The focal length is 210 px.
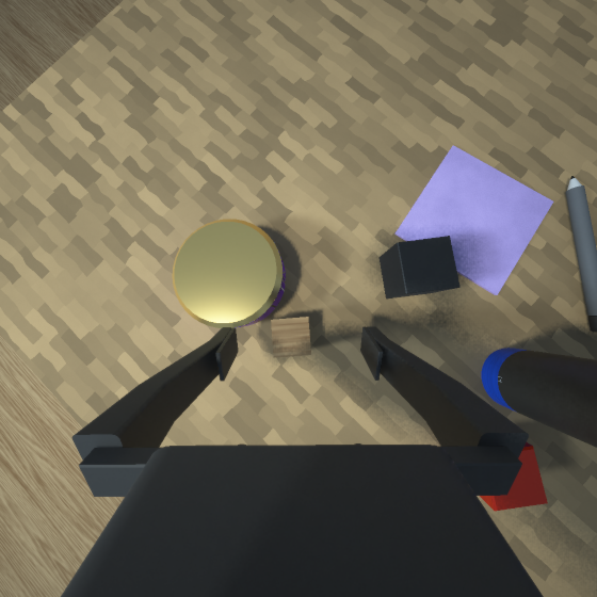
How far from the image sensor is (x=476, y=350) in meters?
0.177

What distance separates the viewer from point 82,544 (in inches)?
30.66

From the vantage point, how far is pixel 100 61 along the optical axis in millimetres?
216

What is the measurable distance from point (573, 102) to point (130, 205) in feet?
1.411

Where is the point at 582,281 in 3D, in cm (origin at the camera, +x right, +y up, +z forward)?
(24.2, 1.4, 17.7)

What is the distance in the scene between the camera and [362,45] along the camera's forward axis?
20.9 cm

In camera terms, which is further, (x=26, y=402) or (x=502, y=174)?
(x=26, y=402)

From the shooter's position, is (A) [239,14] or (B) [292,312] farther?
(A) [239,14]

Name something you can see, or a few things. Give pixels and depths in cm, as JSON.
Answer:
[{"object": "pen", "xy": [584, 246], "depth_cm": 17.5}, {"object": "tile", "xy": [477, 218], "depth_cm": 18.6}, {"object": "cube", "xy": [291, 337], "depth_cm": 15.5}, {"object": "block", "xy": [419, 268], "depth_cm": 14.7}, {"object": "can", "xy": [228, 274], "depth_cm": 15.4}]

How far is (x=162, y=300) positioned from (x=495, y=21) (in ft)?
1.386

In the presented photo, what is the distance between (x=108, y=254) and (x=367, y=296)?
243mm

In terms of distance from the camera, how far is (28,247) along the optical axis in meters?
0.199

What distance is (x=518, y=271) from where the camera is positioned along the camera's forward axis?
18.3 centimetres

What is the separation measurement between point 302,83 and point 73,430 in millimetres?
1306

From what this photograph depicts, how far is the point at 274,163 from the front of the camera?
0.654 feet

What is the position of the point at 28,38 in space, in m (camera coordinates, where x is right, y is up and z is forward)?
(-1.300, 1.249, 1.001)

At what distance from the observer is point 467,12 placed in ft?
0.684

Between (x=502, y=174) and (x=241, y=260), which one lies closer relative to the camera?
(x=241, y=260)
